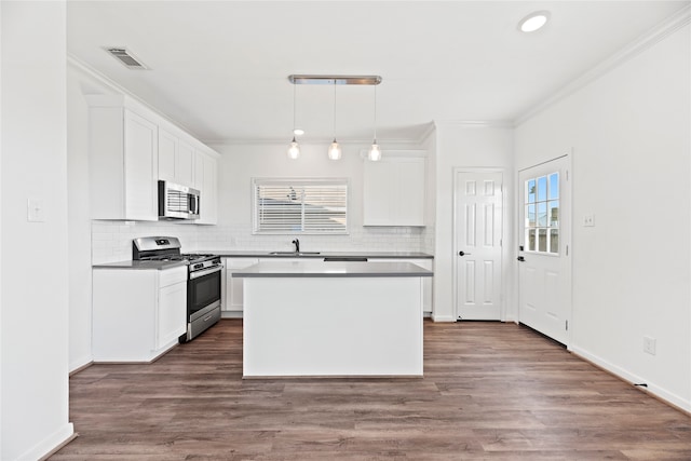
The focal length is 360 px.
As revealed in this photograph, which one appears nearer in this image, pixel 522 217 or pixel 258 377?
pixel 258 377

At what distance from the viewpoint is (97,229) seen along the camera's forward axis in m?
3.39

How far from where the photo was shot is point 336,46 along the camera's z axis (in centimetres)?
283

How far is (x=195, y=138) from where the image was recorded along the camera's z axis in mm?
5172

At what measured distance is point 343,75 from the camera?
334 centimetres

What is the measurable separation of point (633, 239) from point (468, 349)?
5.78ft

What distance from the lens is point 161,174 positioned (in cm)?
388

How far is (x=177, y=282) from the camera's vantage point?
3.78 meters

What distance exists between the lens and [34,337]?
6.00 feet

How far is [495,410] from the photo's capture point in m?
2.43

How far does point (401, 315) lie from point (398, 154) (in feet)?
9.78

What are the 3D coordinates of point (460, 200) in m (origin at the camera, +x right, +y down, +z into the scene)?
(1.55, -0.41, 4.85)

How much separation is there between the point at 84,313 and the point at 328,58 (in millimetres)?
3113

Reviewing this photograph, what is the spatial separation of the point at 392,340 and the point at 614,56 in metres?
2.97

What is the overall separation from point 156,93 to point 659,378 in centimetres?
511

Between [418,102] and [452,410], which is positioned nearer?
[452,410]

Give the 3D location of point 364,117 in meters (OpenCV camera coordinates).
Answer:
(0.24, -1.42, 4.51)

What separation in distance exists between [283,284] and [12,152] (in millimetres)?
1834

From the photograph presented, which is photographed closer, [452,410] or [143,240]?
[452,410]

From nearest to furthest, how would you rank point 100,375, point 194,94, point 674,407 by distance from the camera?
point 674,407 < point 100,375 < point 194,94

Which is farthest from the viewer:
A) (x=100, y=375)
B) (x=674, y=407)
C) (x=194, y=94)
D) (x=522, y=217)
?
(x=522, y=217)

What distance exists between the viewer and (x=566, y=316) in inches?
146

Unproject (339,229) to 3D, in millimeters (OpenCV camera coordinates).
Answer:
(-95, -17, 5754)
